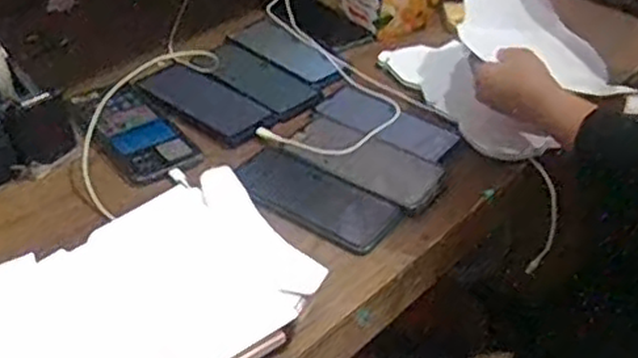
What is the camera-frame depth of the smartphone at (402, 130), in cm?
82.4
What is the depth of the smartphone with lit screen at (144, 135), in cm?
76.4
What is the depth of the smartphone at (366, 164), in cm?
75.6
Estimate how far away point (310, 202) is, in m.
0.703
